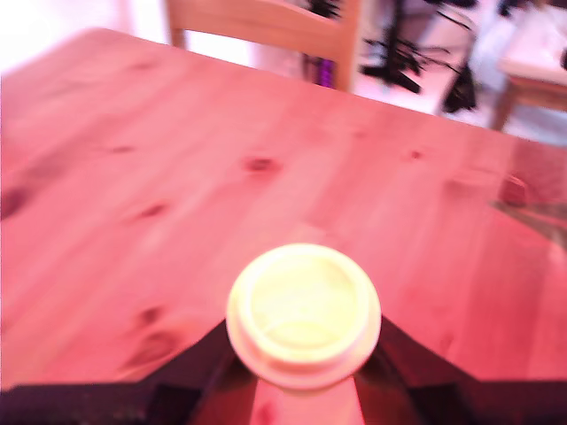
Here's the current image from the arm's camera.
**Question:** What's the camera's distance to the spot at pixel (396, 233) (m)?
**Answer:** 0.346 metres

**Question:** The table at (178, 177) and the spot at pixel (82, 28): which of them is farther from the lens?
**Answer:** the spot at pixel (82, 28)

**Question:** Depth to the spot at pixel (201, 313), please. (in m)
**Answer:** 0.303 metres

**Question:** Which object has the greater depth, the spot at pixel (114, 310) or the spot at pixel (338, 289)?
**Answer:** the spot at pixel (114, 310)

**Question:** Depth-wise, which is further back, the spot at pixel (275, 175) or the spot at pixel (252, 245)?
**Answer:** the spot at pixel (275, 175)

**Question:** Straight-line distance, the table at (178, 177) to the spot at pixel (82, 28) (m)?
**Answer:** 0.429 metres

